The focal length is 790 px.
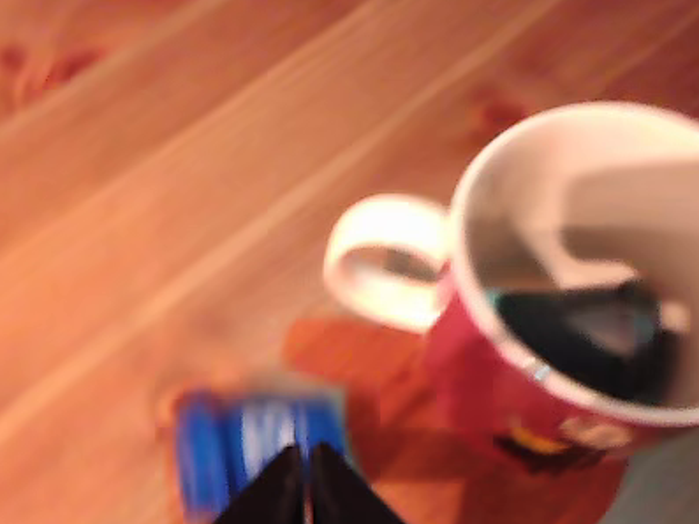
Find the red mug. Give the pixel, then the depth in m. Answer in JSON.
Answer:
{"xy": [620, 287], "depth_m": 0.245}

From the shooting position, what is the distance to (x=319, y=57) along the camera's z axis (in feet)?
1.030

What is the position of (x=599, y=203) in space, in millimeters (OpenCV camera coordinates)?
(69, -16, 231)

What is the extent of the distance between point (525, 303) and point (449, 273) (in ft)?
0.189

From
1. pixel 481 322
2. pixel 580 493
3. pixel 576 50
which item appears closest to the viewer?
pixel 481 322

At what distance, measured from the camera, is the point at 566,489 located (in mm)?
244

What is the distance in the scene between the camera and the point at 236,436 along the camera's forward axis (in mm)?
240

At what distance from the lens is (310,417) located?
0.246 m

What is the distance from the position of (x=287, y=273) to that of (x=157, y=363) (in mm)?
53

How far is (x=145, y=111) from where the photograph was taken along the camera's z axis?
29.4 centimetres

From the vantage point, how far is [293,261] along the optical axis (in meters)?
0.271

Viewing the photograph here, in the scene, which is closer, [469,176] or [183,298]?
[469,176]

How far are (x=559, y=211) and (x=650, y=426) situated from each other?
0.256 ft

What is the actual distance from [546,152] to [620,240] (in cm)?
4.4

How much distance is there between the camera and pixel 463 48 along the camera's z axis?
322mm

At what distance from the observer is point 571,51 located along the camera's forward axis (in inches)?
12.84

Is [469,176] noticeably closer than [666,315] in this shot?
Yes

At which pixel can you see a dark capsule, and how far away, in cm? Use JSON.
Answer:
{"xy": [583, 338], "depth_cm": 23.5}

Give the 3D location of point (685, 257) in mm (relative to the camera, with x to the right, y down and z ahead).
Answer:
(90, -1, 225)
